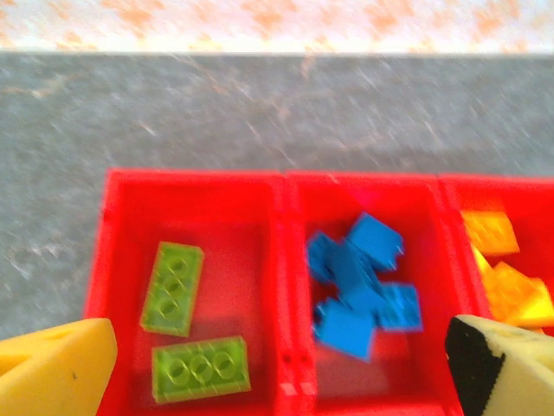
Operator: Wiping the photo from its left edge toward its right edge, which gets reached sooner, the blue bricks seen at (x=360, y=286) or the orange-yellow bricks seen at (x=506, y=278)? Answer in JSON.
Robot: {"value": "the blue bricks"}
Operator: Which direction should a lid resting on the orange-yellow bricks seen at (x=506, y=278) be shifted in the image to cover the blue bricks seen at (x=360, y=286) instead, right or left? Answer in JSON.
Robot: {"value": "left"}
